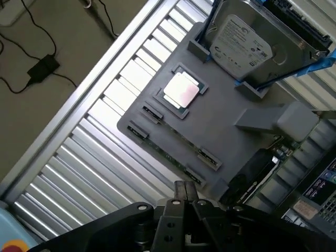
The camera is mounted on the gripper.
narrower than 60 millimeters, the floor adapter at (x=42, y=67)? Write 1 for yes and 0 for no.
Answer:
0
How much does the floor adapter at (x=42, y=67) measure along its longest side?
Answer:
Approximately 184 millimeters
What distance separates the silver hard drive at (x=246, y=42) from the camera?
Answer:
Approximately 214 millimeters
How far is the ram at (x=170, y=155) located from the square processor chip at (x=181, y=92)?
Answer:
Approximately 98 millimeters
